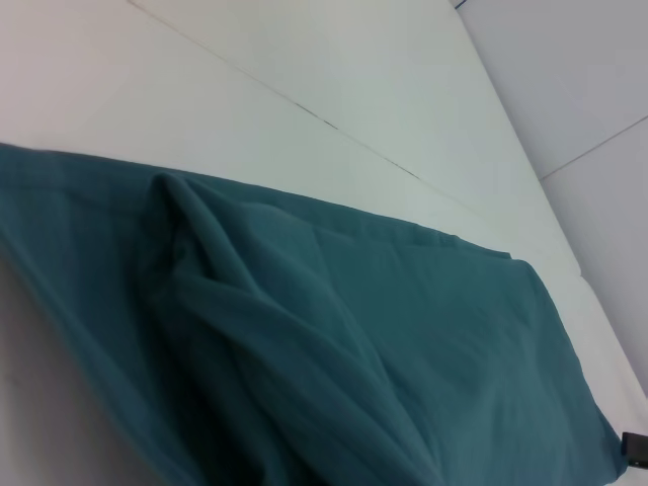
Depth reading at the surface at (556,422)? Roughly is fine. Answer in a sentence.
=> The surface at (556,422) sits about 458 mm away.
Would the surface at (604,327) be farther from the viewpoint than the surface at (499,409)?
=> Yes.
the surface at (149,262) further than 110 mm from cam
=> Yes.
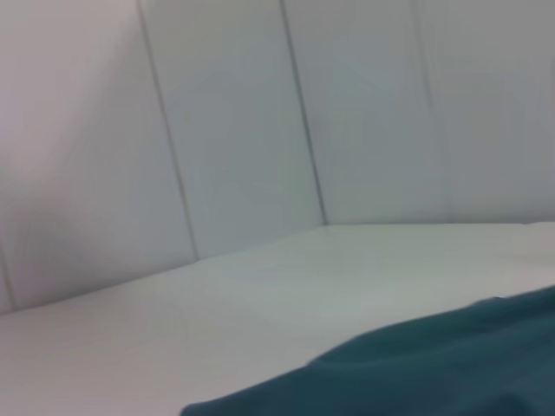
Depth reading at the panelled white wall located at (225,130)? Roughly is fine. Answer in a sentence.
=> The panelled white wall located at (225,130) sits about 1280 mm away.
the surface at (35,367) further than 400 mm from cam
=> Yes.
